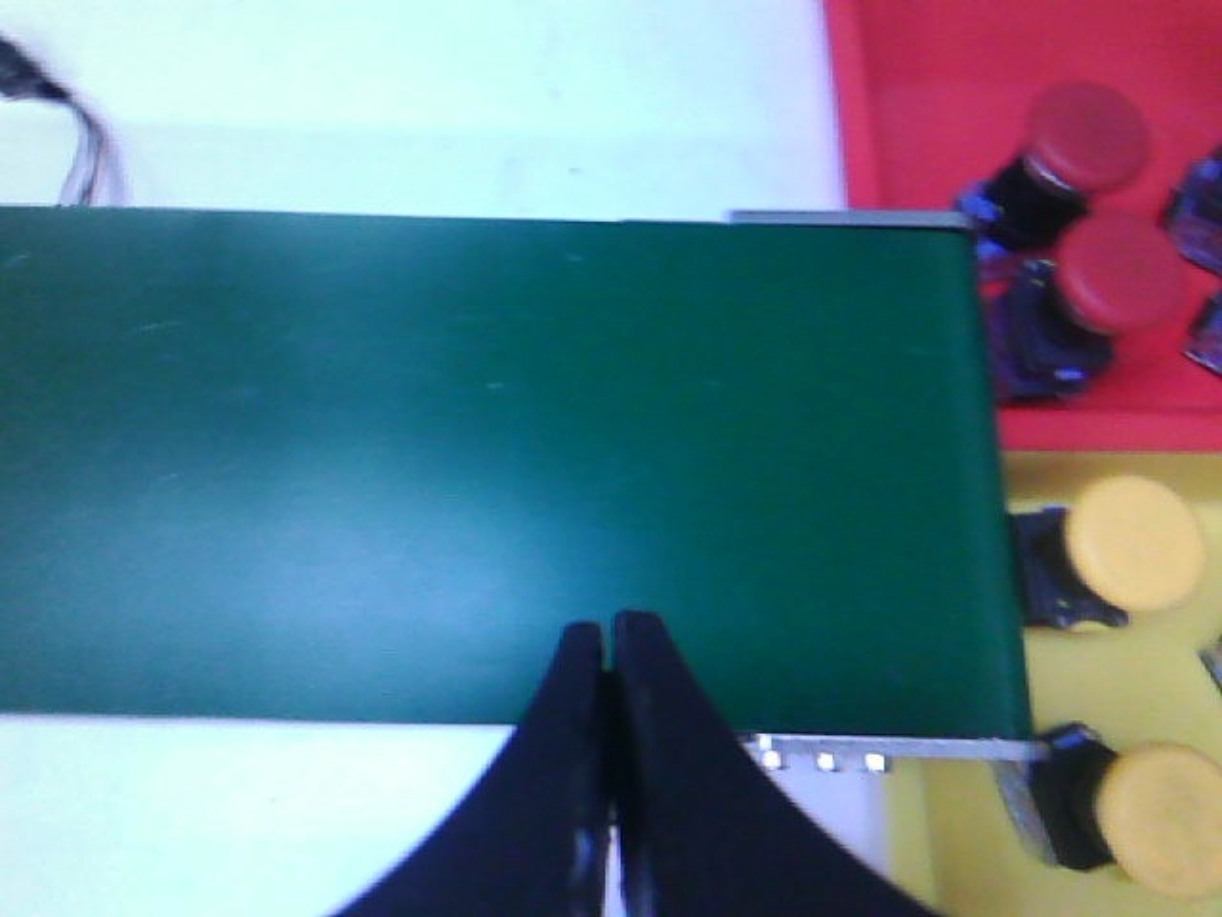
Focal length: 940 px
Q: Give me the width of the red button @ x=1089, y=134, please. A rough figure will do.
A: 4 cm.
Q: Between the red tray @ x=940, y=77 and the yellow tray @ x=1135, y=682, what's closest to the camera?
a. the red tray b. the yellow tray
A: b
Q: What distance separates the yellow button @ x=1135, y=543 from the camera?
a. 47 cm b. 26 cm
A: b
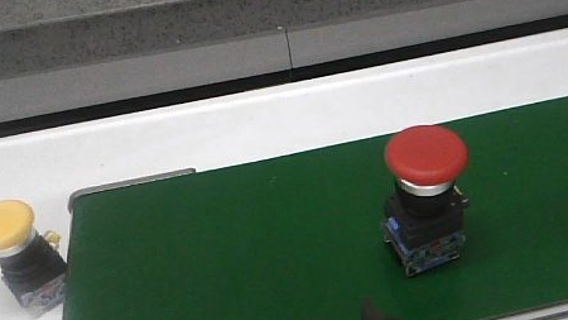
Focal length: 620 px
Q: Between the red button @ x=424, y=154 and the yellow button @ x=0, y=227, what's closest to the camera?
a. the red button b. the yellow button
A: a
